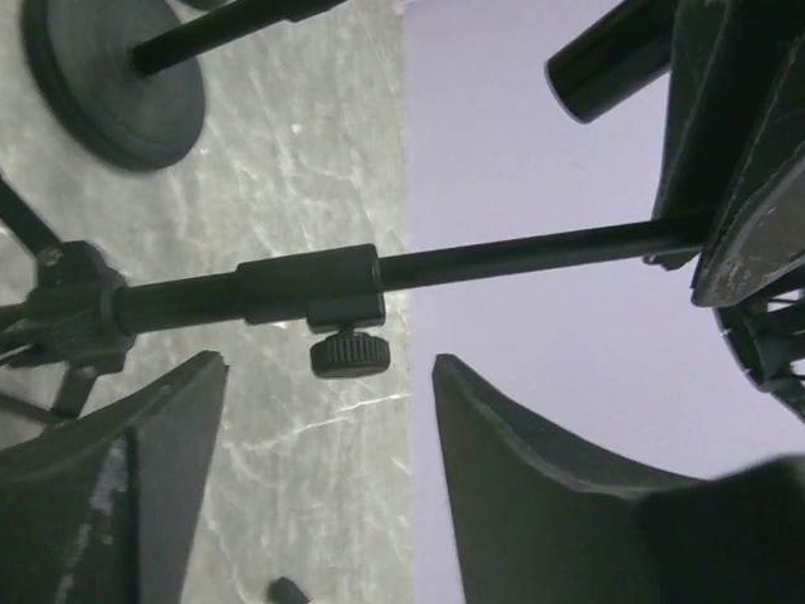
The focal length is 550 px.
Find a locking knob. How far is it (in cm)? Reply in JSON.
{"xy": [352, 352], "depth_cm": 14.3}
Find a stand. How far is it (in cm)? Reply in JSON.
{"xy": [118, 76], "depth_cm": 28.5}
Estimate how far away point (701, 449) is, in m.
0.533
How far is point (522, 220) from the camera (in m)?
0.666
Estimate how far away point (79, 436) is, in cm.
8.9
